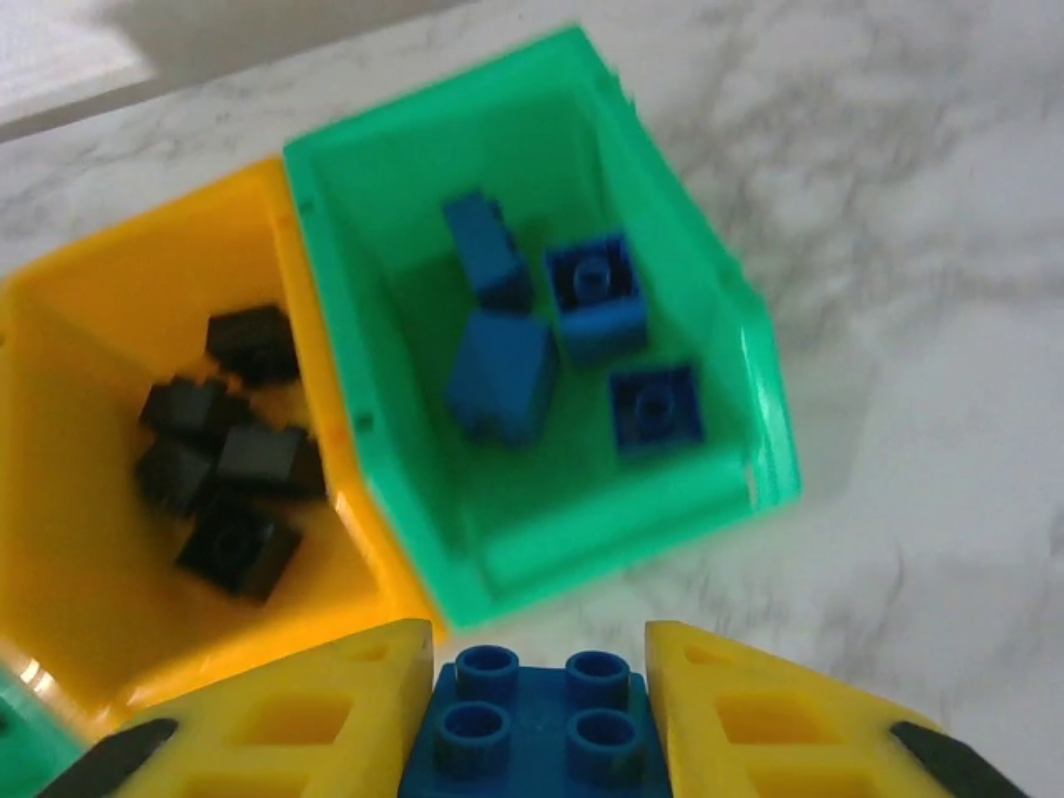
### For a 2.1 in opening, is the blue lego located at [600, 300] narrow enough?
Yep

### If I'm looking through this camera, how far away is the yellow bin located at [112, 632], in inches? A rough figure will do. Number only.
9

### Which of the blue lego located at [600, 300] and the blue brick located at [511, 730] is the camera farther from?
blue lego

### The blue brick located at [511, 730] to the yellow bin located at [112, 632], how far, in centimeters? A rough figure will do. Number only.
20

